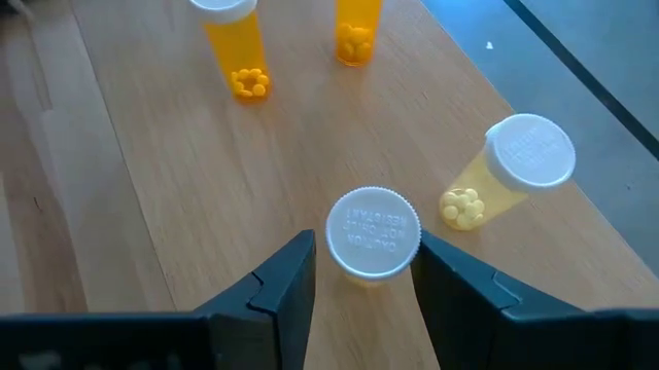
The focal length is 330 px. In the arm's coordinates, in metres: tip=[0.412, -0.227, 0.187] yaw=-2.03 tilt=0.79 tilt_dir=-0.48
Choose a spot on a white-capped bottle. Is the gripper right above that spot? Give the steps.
White-capped bottle: pixel (373, 231)
Going straight down, the gripper lands at: (368, 241)
Gap right in the picture ≈ -0.001 m
Gap up in the picture ≈ -0.003 m
Picture right, in the arm's axes = (cos(yaw), sin(yaw)) = (cos(-2.03), sin(-2.03)) = (-0.443, -0.896)
Picture up, in the arm's axes = (-sin(yaw), cos(yaw)) = (0.896, -0.443)
Move = gap right × picture right + gap up × picture up = -0.001 × (-0.443, -0.896) + (-0.003) × (0.896, -0.443) = (-0.002, 0.002) m
Goal = tip + move = (0.412, -0.227) + (-0.002, 0.002) = (0.410, -0.225) m
Length of the move = √((-0.002)² + 0.002²) = 0.003 m
Lined up (within 0.02 m)? 0.003 < 0.02, so yes
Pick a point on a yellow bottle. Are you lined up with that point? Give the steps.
Yellow bottle: pixel (510, 170)
Going straight down, the gripper lands at: (368, 241)
Gap right in the picture ≈ 0.042 m
Gap up in the picture ≈ 0.017 m
Picture right, in the arm's axes = (cos(yaw), sin(yaw)) = (cos(-2.03), sin(-2.03)) = (-0.443, -0.896)
Picture up, in the arm's axes = (-sin(yaw), cos(yaw)) = (0.896, -0.443)
Move = gap right × picture right + gap up × picture up = 0.042 × (-0.443, -0.896) + 0.017 × (0.896, -0.443) = (-0.003, -0.045) m
Goal = tip + move = (0.412, -0.227) + (-0.003, -0.045) = (0.409, -0.272) m
Length of the move = √((-0.003)² + (-0.045)²) = 0.045 m
Lined up (within 0.02 m)? 0.045 ≥ 0.02, so no
